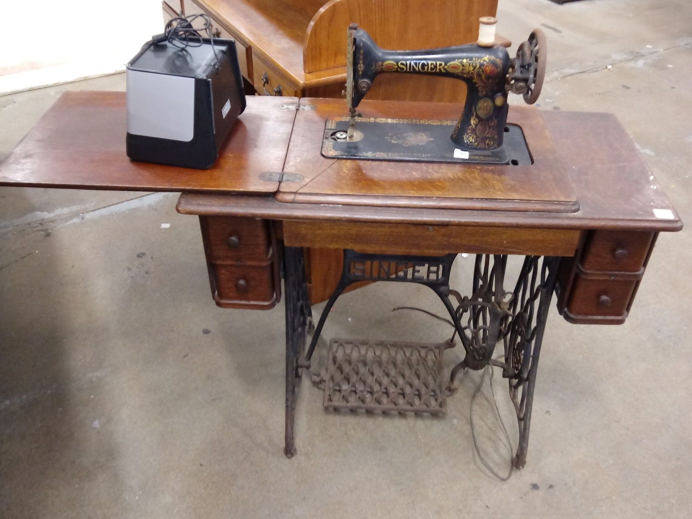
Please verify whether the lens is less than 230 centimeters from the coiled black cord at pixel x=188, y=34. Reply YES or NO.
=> YES
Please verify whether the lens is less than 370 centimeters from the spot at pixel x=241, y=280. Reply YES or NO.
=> YES
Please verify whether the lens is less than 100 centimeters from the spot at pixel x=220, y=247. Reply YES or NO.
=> NO
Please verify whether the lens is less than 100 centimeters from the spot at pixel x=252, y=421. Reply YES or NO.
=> NO
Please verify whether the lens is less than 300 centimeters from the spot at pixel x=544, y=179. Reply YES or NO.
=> YES
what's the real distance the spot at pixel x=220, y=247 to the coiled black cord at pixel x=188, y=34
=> approx. 44.1 centimeters
